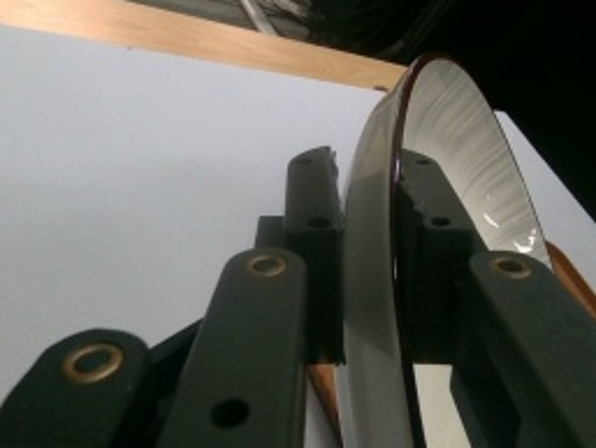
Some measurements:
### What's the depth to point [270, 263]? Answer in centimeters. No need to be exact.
The depth of point [270, 263] is 8 cm.

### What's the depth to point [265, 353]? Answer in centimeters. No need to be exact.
The depth of point [265, 353] is 6 cm.

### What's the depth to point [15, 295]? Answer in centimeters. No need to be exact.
The depth of point [15, 295] is 24 cm.

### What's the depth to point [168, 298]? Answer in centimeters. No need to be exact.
The depth of point [168, 298] is 27 cm.

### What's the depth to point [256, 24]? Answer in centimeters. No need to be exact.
The depth of point [256, 24] is 207 cm.

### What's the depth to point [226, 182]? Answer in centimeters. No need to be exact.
The depth of point [226, 182] is 35 cm.

